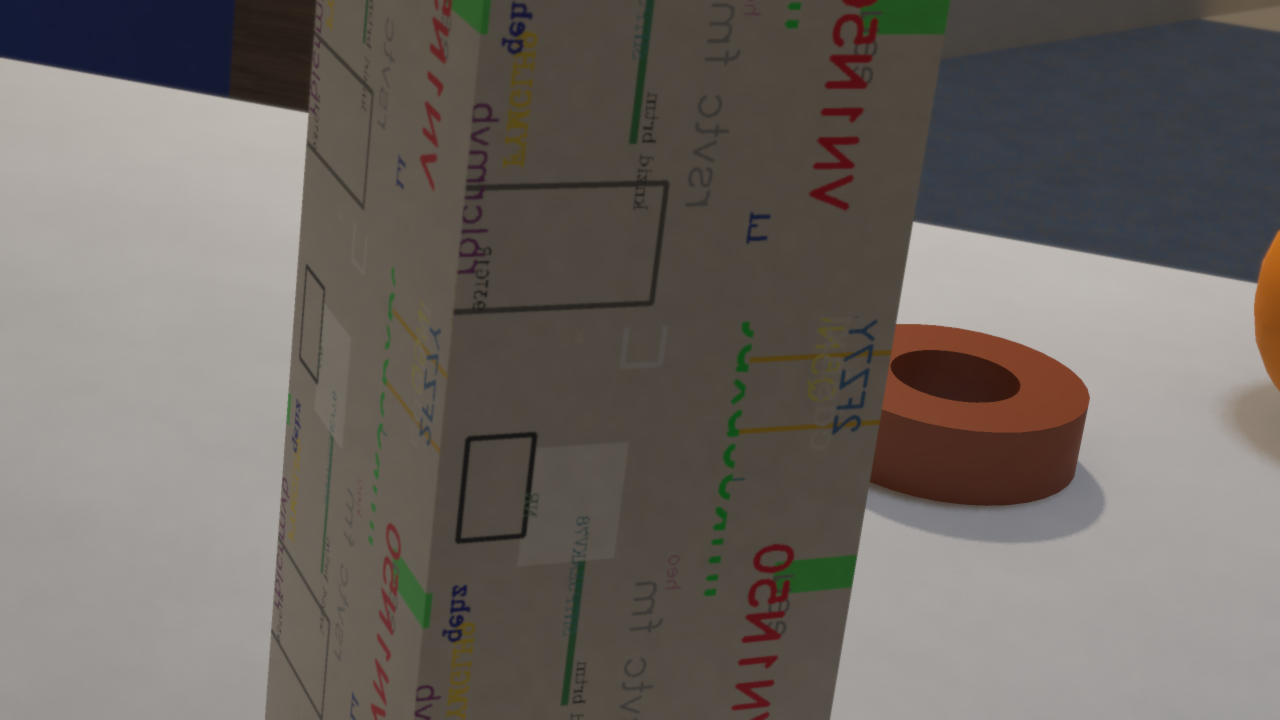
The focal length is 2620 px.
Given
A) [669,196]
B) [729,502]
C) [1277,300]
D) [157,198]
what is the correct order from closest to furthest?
[669,196] → [729,502] → [1277,300] → [157,198]

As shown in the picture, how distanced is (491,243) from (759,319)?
46mm

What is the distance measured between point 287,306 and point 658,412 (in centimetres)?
31.0

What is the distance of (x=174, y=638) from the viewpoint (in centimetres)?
51.5

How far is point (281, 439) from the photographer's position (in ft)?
1.985

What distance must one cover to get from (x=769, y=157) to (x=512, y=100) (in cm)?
4.1

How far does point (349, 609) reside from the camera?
0.418 meters

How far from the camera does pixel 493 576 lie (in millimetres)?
386

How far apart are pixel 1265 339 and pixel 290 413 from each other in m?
0.314

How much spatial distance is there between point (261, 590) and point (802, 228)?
0.196 meters

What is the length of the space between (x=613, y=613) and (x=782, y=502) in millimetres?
31

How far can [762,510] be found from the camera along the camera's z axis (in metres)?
0.401

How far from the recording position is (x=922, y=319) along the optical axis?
0.726 metres

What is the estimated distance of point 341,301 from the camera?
41.4 cm

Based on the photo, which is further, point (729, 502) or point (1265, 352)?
point (1265, 352)

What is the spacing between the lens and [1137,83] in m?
4.506

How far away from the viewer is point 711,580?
402 mm

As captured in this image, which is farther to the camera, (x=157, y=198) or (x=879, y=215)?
(x=157, y=198)

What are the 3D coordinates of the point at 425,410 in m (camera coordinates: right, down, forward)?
(-0.031, 0.007, 0.379)

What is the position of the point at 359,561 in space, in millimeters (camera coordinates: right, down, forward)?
(-44, 32, 412)

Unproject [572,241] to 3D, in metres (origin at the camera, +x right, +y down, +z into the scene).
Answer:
(-0.010, -0.017, 0.369)

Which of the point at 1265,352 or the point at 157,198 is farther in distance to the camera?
the point at 157,198

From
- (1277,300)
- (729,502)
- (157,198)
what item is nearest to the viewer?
(729,502)
